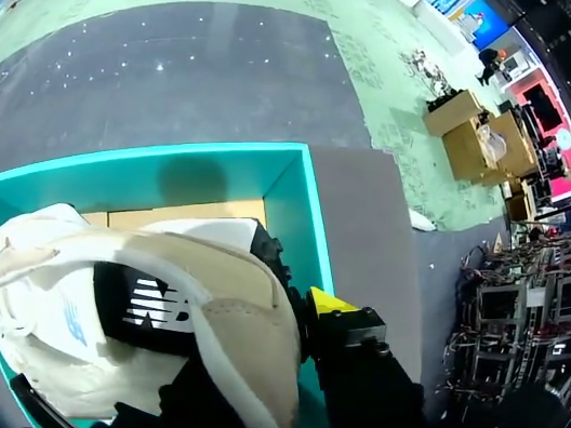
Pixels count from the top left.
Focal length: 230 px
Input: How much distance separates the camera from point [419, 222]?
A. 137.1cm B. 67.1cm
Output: A.
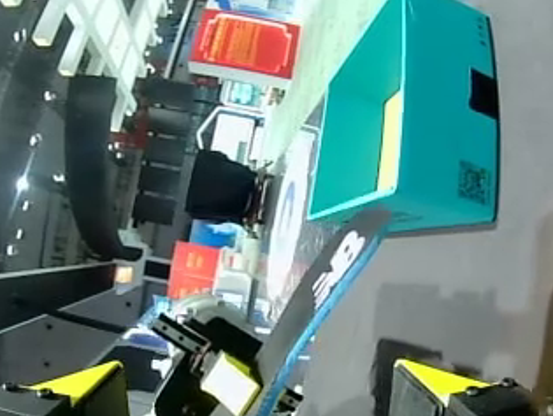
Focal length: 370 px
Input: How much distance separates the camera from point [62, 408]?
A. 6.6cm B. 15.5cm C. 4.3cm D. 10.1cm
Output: A.
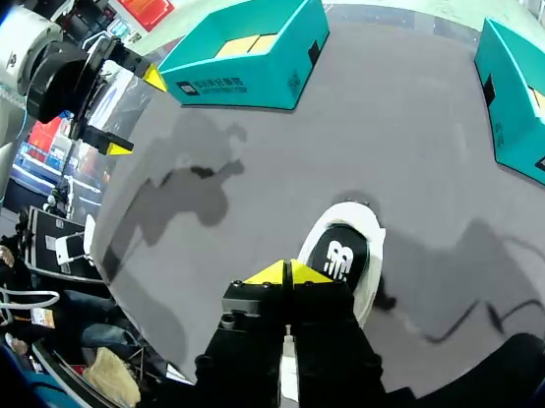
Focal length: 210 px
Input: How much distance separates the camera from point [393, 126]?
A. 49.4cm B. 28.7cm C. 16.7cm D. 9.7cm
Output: B.
